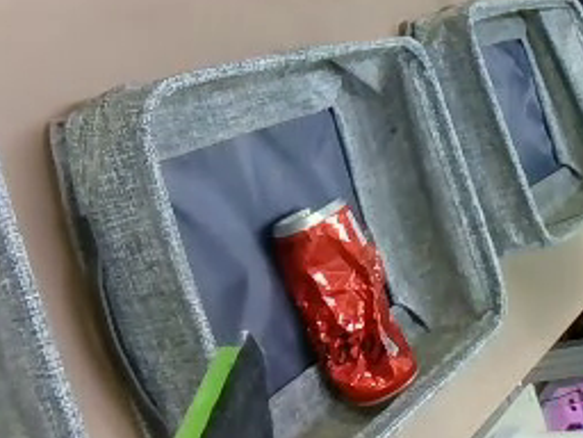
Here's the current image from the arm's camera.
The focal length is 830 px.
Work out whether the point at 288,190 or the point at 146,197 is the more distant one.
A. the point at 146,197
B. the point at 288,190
B
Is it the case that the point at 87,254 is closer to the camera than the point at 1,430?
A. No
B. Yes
A
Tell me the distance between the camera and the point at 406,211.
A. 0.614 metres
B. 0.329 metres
A
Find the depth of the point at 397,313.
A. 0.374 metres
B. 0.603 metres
B
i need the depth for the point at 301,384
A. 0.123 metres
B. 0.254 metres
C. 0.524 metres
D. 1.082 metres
C
